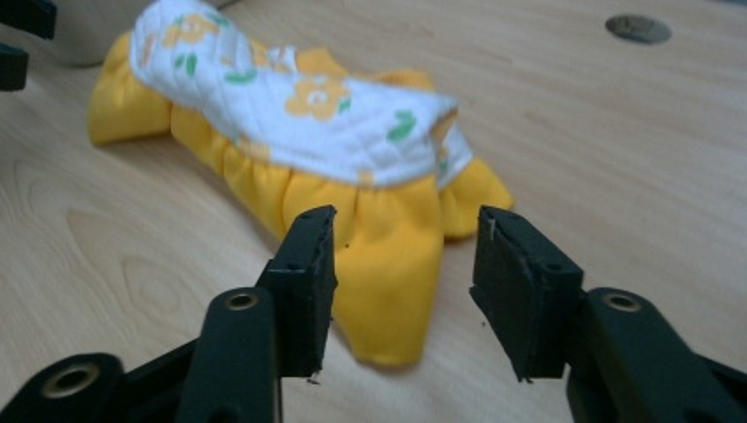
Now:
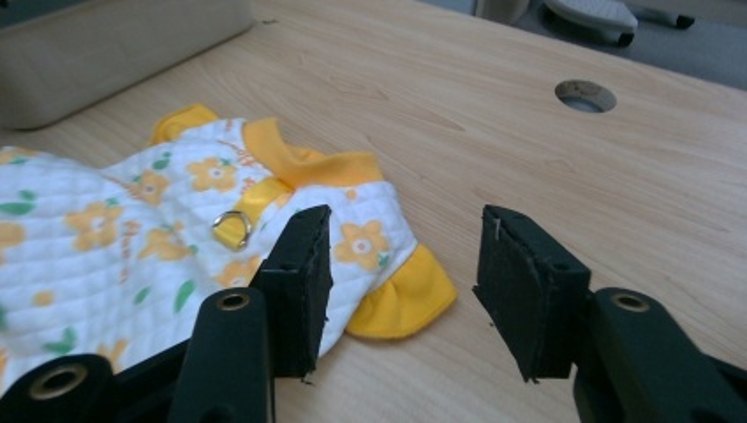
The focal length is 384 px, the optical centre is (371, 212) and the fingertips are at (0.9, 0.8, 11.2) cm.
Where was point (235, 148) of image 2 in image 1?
[290, 72]
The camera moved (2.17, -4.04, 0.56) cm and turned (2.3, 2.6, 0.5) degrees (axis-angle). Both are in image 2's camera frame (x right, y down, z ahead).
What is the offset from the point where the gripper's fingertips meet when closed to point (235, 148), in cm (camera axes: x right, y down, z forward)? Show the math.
In image 1: (290, 72)
Lens distortion: small
With the camera's turn undone = (290, 72) rotated by (-2.3, -2.6, -0.5) degrees = (272, 89)
Shift in y = 89 - 148 = -59 px
Pixels from centre = 89 - 212 = -123 px
Depth = (focal length * move down - pixels from centre * move ahead) / shift = (384 * (-4.04) - (-123) * 0.56) / (-59) = (-1551.36 - (-68.88)) / (-59) = -1482.48 / (-59) = 25.1 cm
Right of the camera = (x - centre x) * depth / focal length = (235 - 371) * 25.1 / 384 = -8.9 cm
Down from the camera = (y - centre y) * depth / focal length = (148 - 212) * 25.1 / 384 = -4.2 cm
From the fingertips = (right, down, depth) - fingertips = (-8.9, -4.2, 25.1) - (0.9, 0.8, 11.2) = (-9.8, -5.0, 13.9) cm
Between the fingers? no
